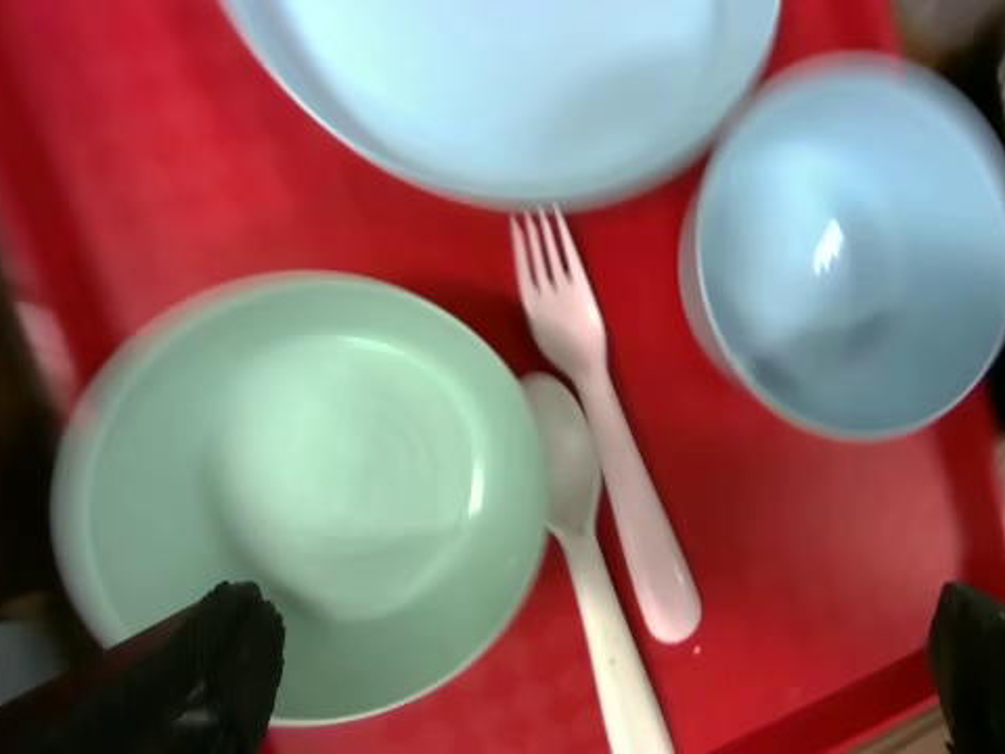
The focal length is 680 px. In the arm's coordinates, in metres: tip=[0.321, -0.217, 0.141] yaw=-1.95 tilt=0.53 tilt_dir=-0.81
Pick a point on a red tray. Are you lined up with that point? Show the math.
Red tray: pixel (166, 185)
Spot straight below the gripper: (513, 497)
Error right in the picture ≈ -0.105 m
Error up in the picture ≈ 0.095 m
Picture right, in the arm's axes = (cos(yaw), sin(yaw)) = (cos(-1.95), sin(-1.95)) = (-0.370, -0.929)
Picture up, in the arm's axes = (-sin(yaw), cos(yaw)) = (0.929, -0.370)
Move = error right × picture right + error up × picture up = -0.105 × (-0.370, -0.929) + 0.095 × (0.929, -0.370) = (0.127, 0.062) m
Goal = tip + move = (0.321, -0.217) + (0.127, 0.062) = (0.448, -0.155) m
Length of the move = √(0.127² + 0.062²) = 0.141 m
Lined up (within 0.02 m)? 0.141 ≥ 0.02, so no
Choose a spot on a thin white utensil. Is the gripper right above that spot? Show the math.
Thin white utensil: pixel (555, 294)
Spot straight below the gripper: (513, 497)
Error right in the picture ≈ 0.018 m
Error up in the picture ≈ 0.066 m
Picture right, in the arm's axes = (cos(yaw), sin(yaw)) = (cos(-1.95), sin(-1.95)) = (-0.370, -0.929)
Picture up, in the arm's axes = (-sin(yaw), cos(yaw)) = (0.929, -0.370)
Move = error right × picture right + error up × picture up = 0.018 × (-0.370, -0.929) + 0.066 × (0.929, -0.370) = (0.055, -0.041) m
Goal = tip + move = (0.321, -0.217) + (0.055, -0.041) = (0.376, -0.258) m
Length of the move = √(0.055² + (-0.041)²) = 0.069 m
Lined up (within 0.02 m)? 0.069 ≥ 0.02, so no
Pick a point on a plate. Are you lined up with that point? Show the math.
Plate: pixel (514, 101)
Spot straight below the gripper: (513, 497)
Error right in the picture ≈ 0.002 m
Error up in the picture ≈ 0.131 m
Picture right, in the arm's axes = (cos(yaw), sin(yaw)) = (cos(-1.95), sin(-1.95)) = (-0.370, -0.929)
Picture up, in the arm's axes = (-sin(yaw), cos(yaw)) = (0.929, -0.370)
Move = error right × picture right + error up × picture up = 0.002 × (-0.370, -0.929) + 0.131 × (0.929, -0.370) = (0.121, -0.050) m
Goal = tip + move = (0.321, -0.217) + (0.121, -0.050) = (0.442, -0.267) m
Length of the move = √(0.121² + (-0.050)²) = 0.131 m
Lined up (within 0.02 m)? 0.131 ≥ 0.02, so no
